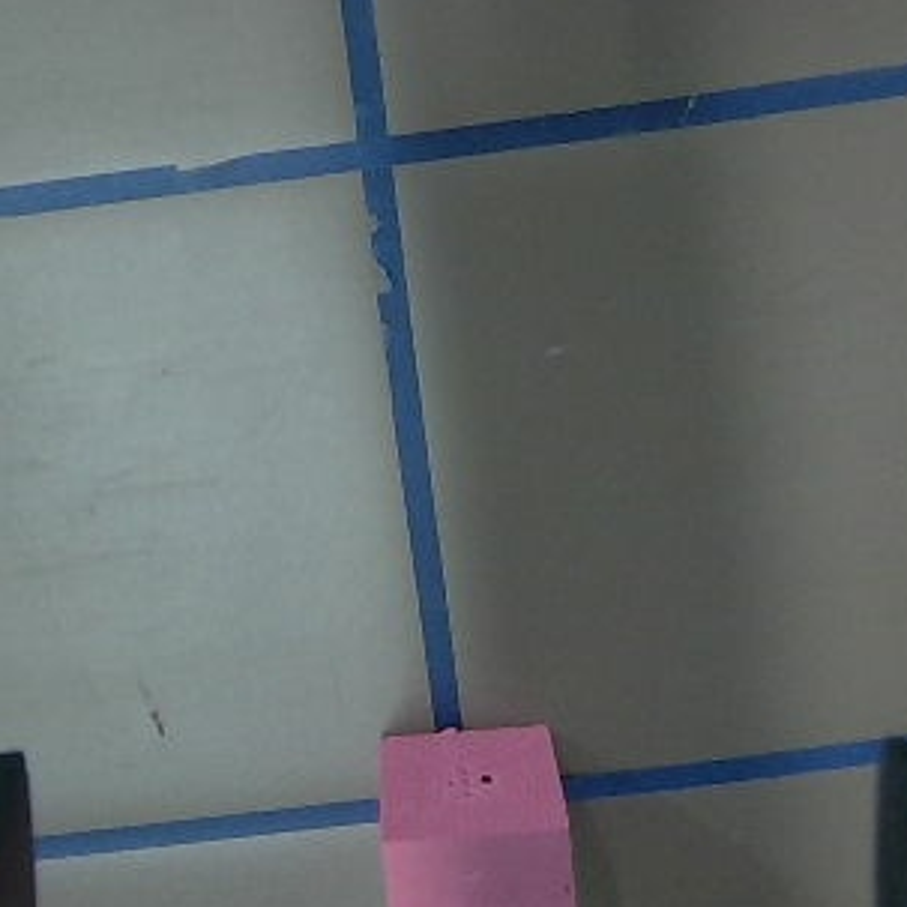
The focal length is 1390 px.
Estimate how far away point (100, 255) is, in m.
0.45
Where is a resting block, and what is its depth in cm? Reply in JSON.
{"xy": [480, 872], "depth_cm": 44.3}
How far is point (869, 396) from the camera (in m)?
0.46
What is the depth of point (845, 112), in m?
0.44
